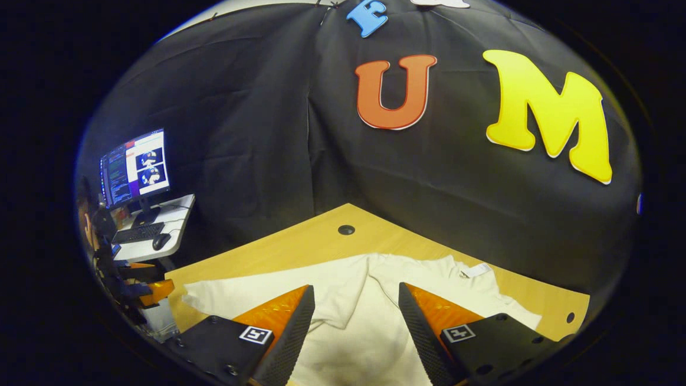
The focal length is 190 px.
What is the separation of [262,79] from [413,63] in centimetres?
71.8

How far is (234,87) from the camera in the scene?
695 mm

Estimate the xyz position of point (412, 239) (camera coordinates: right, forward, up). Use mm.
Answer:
(213, 540, -165)

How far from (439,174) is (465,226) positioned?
7.25 inches

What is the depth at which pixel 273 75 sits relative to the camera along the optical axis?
2.358 feet

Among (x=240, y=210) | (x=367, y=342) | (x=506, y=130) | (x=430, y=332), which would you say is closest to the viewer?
(x=430, y=332)

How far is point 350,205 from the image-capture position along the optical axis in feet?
2.49

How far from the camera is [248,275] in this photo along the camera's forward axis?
0.41 meters

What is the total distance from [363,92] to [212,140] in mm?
772

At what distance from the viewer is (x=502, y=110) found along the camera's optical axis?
27.4 cm

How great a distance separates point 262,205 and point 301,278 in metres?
0.65

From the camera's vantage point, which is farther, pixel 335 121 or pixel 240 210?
pixel 240 210

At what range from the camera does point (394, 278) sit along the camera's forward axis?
0.37m

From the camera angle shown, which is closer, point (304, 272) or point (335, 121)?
point (304, 272)

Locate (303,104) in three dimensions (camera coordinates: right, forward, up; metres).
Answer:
(-0.195, 0.799, 0.482)

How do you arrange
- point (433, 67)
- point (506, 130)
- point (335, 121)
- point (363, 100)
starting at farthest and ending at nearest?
point (335, 121), point (363, 100), point (433, 67), point (506, 130)

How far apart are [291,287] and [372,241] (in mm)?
281

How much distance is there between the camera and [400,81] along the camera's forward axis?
1.452ft

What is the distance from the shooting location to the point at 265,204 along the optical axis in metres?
0.94

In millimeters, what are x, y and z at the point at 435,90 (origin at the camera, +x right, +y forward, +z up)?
(232, 378, 309)

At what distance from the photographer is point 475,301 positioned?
26.4 centimetres

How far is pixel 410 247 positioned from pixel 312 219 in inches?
13.78

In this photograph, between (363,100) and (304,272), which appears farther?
(363,100)
